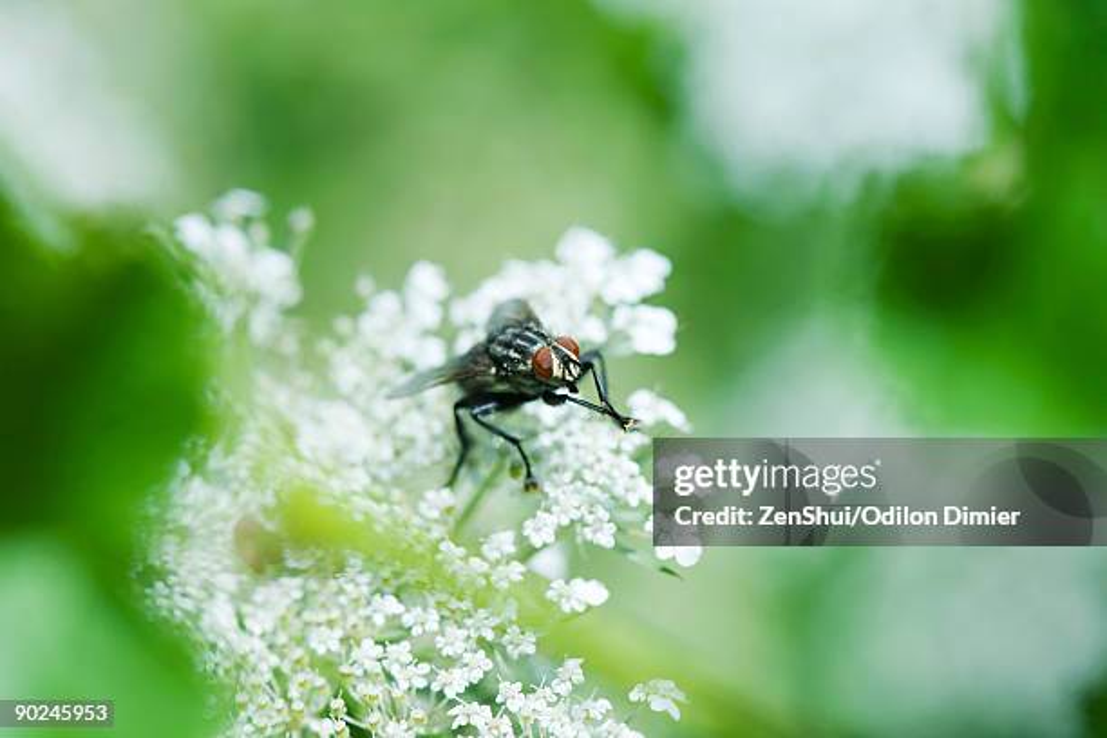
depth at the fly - 0.126 m
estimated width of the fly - 0.012 m
